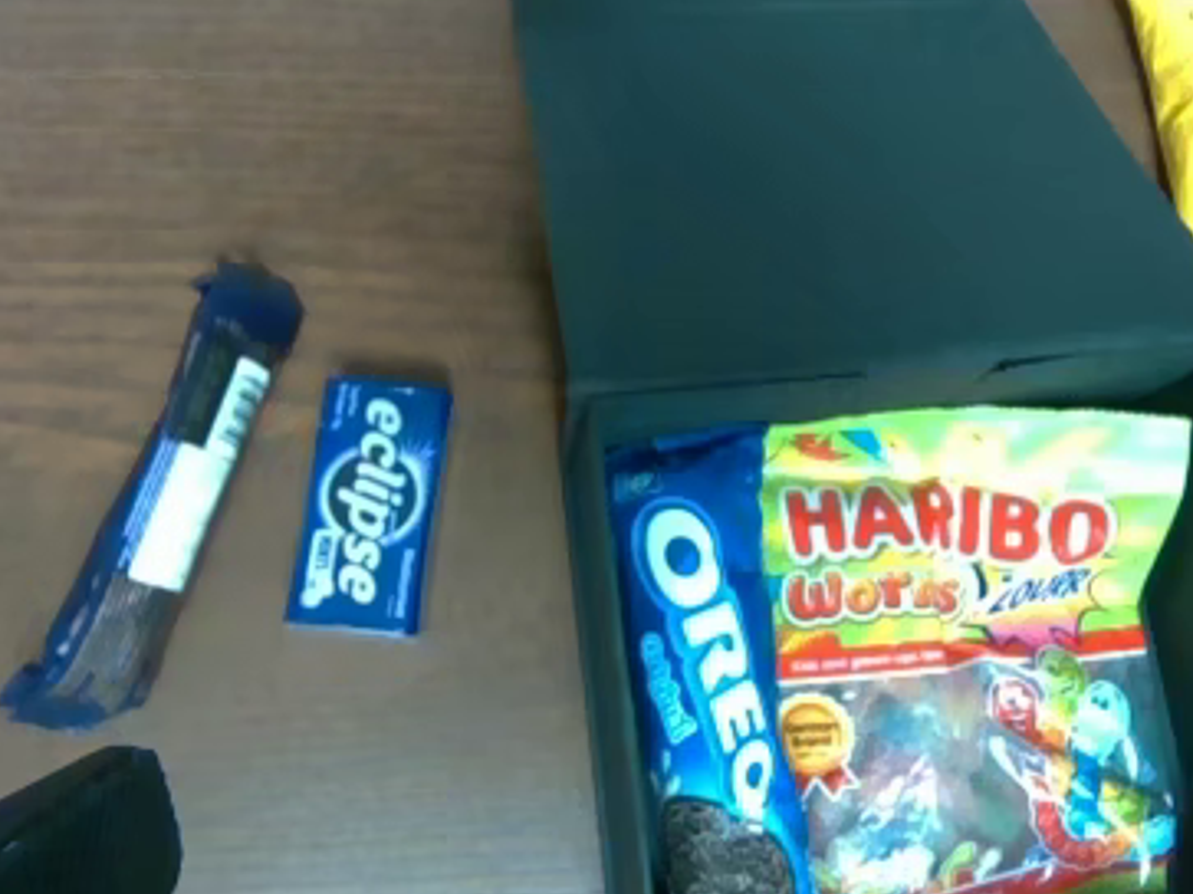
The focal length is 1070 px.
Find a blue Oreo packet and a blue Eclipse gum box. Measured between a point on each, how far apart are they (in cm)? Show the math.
Blue Oreo packet: at (681, 481), depth ~ 32.0 cm
Blue Eclipse gum box: at (363, 560), depth ~ 31.7 cm
Difference in the image plane ~ 9.7 cm
Depth difference = 32.0 - 31.7 = 0.3 cm
Straight-line distance = sqrt(difference in the image plane**2 + depth difference**2) = sqrt(9.7**2 + 0.3**2) = 9.7 cm
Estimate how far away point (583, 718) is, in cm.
33.8
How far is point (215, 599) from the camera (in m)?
0.330
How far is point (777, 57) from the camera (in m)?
0.378
